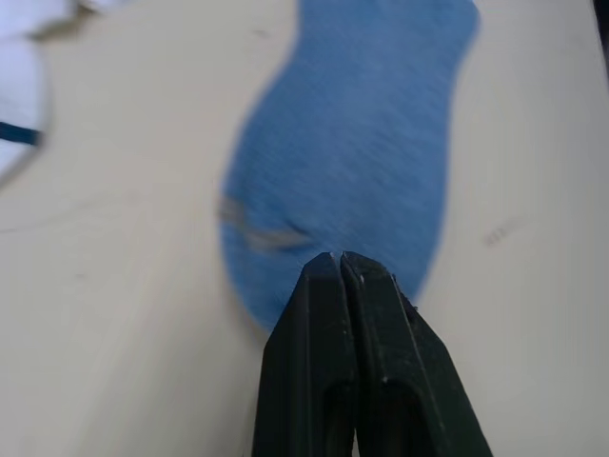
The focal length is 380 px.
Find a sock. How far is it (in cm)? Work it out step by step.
Location: (337, 170)
Edges: (240, 141), (445, 178)
Size in pixels = √((445 − 240)² + (178 − 141)²) = 208 px
True size ≈ 7.6 cm
Depth = focal length × true size ÷ size in pixels = 380 × 7.6 ÷ 208 = 13.9 cm
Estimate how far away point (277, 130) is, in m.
0.14
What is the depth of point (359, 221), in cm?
12.0
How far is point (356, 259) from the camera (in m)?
0.09
